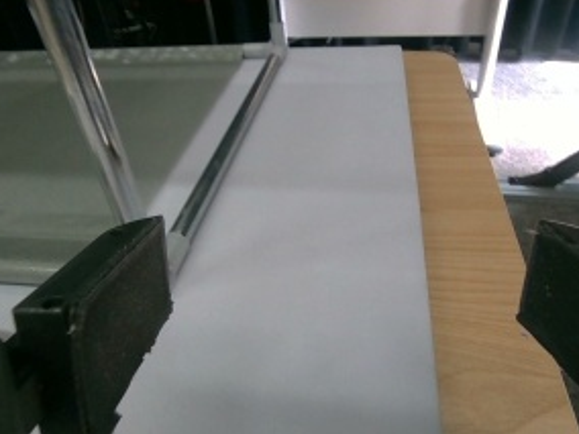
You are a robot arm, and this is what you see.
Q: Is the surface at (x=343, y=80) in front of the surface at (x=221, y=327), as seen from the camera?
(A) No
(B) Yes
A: A
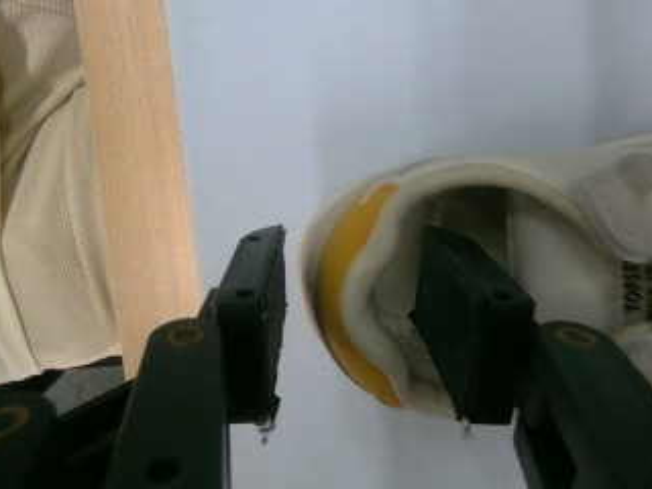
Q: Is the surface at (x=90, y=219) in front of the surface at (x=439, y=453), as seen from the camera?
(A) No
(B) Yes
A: A
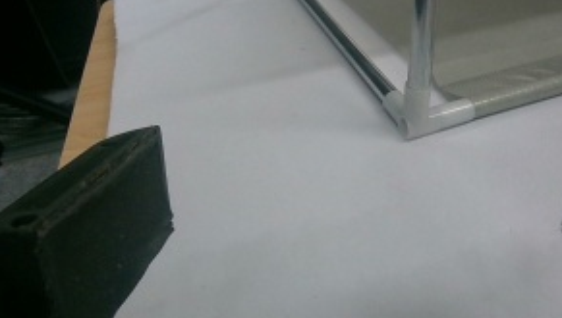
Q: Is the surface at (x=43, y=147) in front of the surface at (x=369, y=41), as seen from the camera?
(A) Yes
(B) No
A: B
